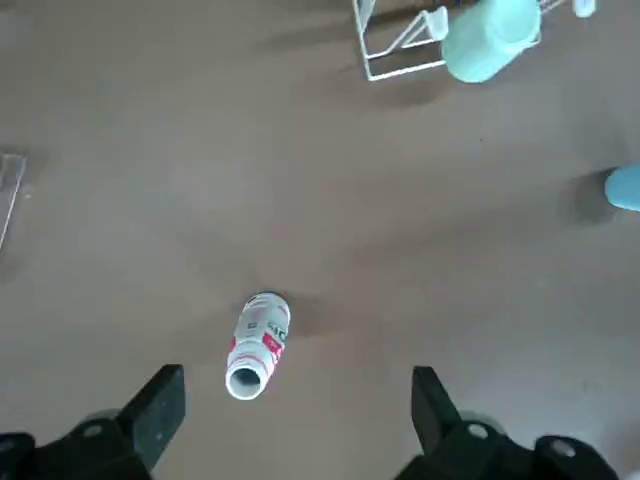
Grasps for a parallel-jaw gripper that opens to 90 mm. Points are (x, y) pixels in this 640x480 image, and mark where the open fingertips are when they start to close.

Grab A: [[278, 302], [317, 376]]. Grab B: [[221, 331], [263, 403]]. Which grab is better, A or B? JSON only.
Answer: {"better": "B", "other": "misses"}

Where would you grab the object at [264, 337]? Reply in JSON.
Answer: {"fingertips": [[231, 326], [278, 395]]}

